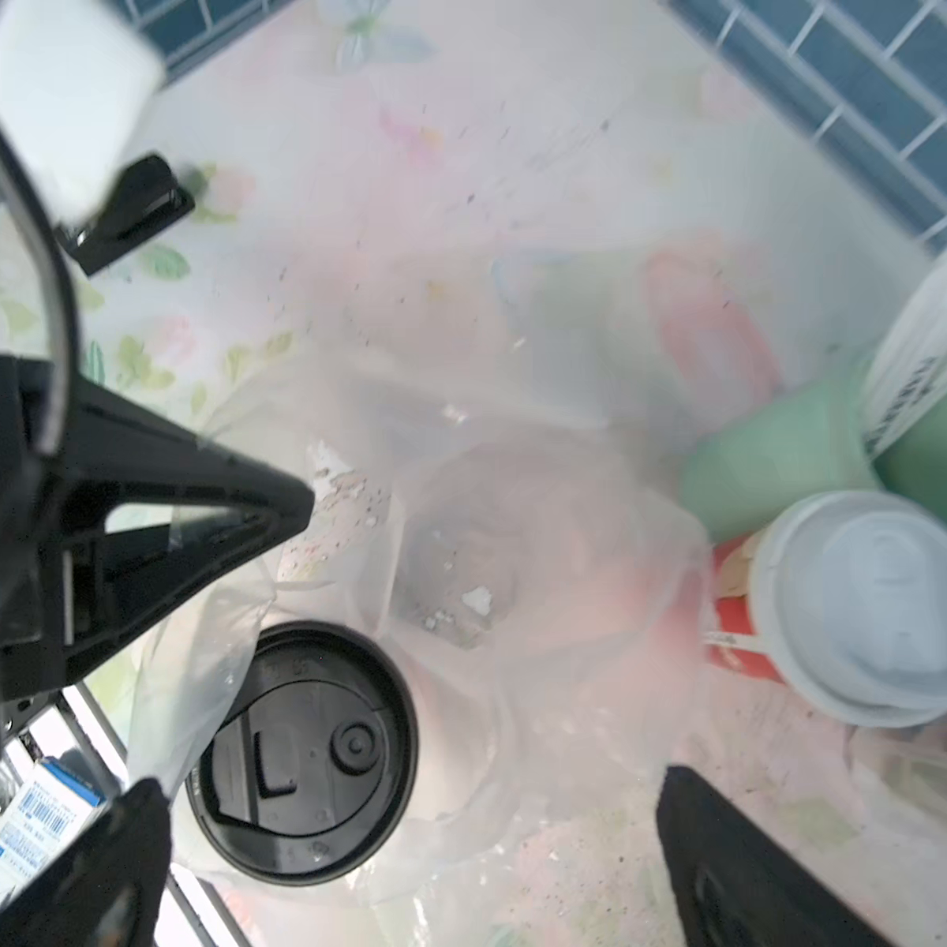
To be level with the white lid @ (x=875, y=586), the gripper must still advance 11.3 centimetres.
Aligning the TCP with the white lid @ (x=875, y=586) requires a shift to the right.
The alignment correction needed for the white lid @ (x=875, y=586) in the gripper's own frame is 18.8 centimetres to the right and 3.9 centimetres down.
